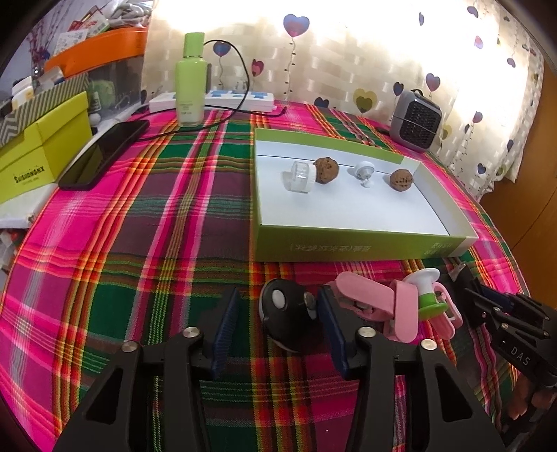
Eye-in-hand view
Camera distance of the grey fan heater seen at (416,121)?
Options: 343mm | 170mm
343mm
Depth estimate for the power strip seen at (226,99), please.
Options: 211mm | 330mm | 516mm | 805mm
330mm
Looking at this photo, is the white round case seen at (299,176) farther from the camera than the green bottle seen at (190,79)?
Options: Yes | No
No
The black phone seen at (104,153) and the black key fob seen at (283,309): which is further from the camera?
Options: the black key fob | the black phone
the black phone
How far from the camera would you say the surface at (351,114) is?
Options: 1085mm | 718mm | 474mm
474mm
